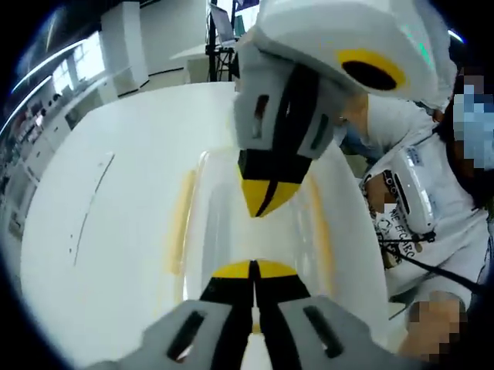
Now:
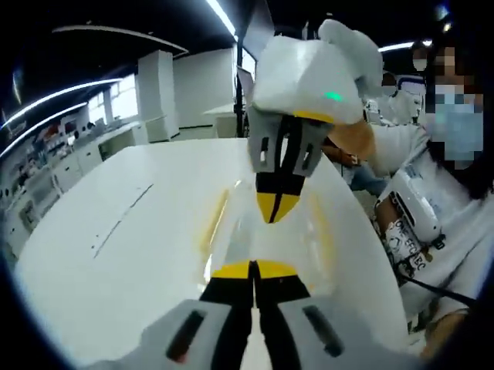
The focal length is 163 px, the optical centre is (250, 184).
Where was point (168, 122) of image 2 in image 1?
[137, 72]
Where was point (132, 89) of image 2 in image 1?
[96, 45]
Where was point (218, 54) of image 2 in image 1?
out of view
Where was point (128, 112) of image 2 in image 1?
[94, 71]
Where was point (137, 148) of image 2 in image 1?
[100, 110]
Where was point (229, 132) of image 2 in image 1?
[201, 75]
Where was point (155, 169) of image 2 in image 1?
[117, 135]
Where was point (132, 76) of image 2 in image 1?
[96, 34]
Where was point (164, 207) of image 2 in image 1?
[129, 187]
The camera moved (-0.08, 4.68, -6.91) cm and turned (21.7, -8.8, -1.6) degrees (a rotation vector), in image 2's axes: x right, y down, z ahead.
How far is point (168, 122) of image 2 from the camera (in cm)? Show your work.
Same point in image 1: (137, 72)
Lens distortion: too large to triangulate
Depth ≈ 358.7 cm
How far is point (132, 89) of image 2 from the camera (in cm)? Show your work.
Same point in image 1: (96, 45)
Lens distortion: too large to triangulate
Depth ≈ 325.6 cm
